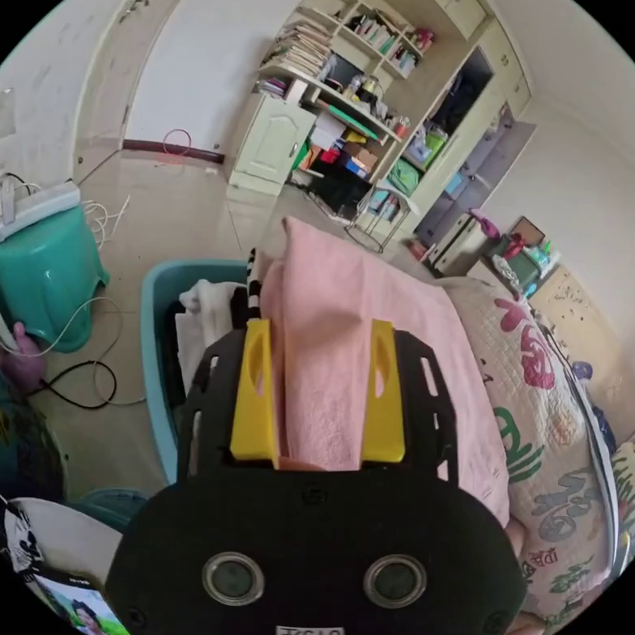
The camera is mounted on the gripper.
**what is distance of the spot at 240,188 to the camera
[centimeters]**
~136.2 cm.

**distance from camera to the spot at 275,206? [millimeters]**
~1389 mm.

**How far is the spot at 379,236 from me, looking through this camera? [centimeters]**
~190.0 cm.

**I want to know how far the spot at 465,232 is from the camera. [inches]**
~66.2 in.

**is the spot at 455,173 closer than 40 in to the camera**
No.

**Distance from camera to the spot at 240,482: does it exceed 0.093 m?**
No.

